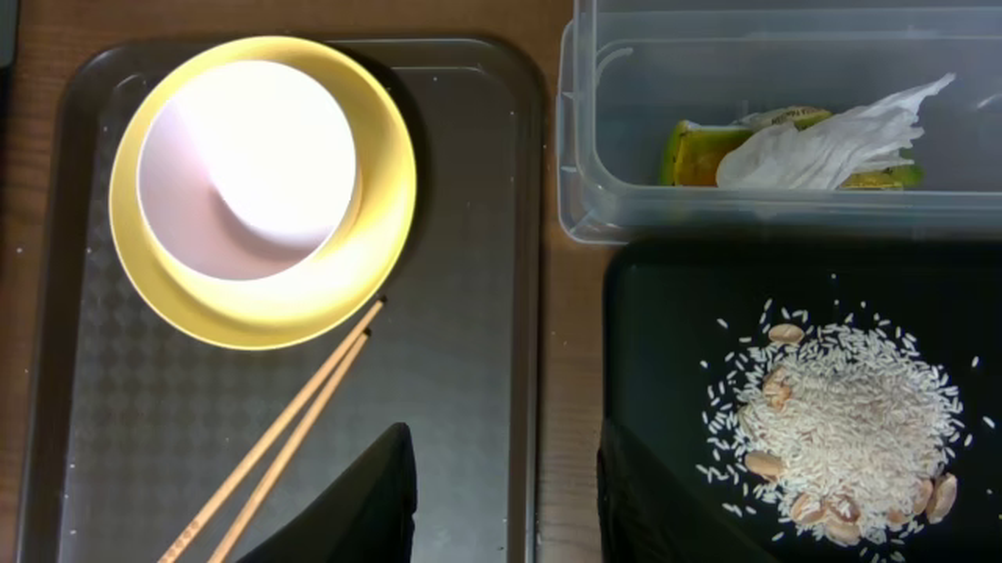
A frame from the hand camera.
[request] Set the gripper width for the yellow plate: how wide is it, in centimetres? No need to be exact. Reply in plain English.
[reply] The physical width of the yellow plate comes out to 18cm.
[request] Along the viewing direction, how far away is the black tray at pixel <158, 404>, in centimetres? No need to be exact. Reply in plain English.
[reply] The range from the camera to the black tray at pixel <158, 404> is 31cm.
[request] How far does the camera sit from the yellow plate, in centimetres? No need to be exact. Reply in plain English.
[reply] Measured from the camera, the yellow plate is 31cm away.
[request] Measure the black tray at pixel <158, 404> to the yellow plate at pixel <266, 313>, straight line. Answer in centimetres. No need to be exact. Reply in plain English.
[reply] As the crow flies, the black tray at pixel <158, 404> to the yellow plate at pixel <266, 313> is 9cm.
